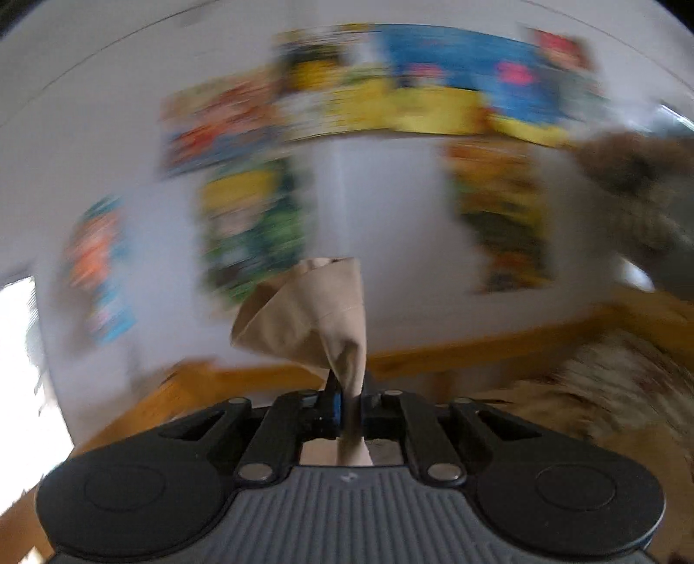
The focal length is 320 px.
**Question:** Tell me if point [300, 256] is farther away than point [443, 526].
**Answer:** Yes

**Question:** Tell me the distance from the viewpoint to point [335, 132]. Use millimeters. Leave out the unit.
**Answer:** 661

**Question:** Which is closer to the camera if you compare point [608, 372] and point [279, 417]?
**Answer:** point [279, 417]

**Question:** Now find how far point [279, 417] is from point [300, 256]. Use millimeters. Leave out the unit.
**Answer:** 626

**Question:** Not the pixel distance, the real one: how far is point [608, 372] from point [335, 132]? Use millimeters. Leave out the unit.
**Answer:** 804

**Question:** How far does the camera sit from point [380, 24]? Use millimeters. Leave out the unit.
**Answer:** 631

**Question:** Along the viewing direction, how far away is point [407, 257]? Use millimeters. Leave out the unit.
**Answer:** 701

